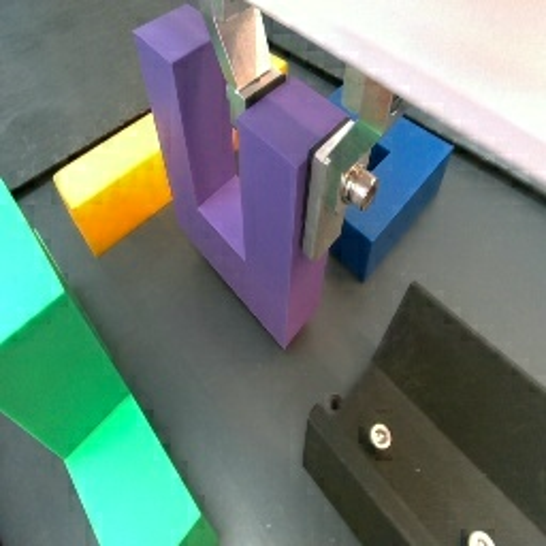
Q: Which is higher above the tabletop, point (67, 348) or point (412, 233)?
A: point (67, 348)
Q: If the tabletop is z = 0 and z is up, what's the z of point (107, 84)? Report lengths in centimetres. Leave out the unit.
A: 2.9
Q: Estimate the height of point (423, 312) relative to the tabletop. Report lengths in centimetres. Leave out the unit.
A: 3.3
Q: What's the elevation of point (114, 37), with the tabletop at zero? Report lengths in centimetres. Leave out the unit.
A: 4.9
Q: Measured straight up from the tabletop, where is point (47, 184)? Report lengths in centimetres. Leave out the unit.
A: 0.0
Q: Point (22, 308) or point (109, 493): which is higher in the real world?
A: point (22, 308)
